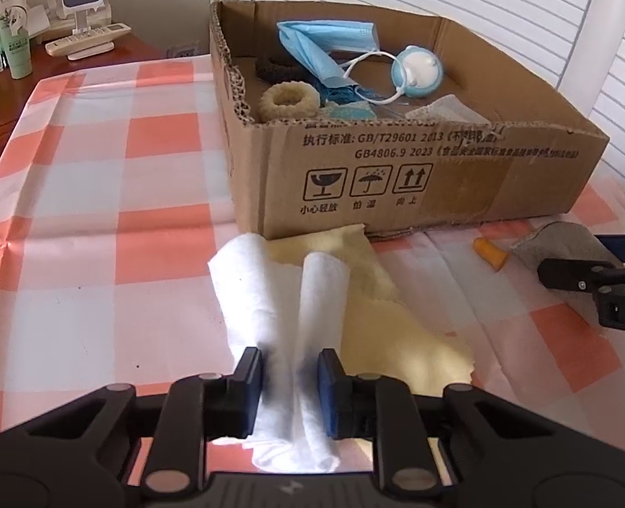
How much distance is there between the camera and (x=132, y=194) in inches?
9.56

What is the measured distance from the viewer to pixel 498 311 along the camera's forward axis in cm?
22.0

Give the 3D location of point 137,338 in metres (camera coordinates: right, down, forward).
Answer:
(-0.081, 0.039, 0.180)

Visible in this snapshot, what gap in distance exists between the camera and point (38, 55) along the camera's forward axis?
1.695ft

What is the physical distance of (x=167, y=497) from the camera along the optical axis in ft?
0.178

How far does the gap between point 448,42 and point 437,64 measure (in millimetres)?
114

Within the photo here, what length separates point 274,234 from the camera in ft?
0.709

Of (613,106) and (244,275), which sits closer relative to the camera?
(244,275)

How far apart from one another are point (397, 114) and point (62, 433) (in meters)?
0.308

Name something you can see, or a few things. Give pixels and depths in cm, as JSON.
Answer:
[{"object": "yellow cloth", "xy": [386, 325], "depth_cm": 18.2}, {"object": "bunched white cloth", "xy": [278, 296], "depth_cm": 16.2}]

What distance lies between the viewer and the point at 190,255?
8.58 inches

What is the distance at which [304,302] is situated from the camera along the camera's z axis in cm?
16.3

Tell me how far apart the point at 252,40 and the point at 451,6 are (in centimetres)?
34.8

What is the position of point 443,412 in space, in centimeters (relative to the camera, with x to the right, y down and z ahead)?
(3.1, 3.7, 9.0)

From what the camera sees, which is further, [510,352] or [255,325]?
[510,352]

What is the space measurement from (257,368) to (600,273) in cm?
18.4

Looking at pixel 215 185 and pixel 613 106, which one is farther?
pixel 613 106

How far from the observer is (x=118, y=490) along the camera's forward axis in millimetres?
52
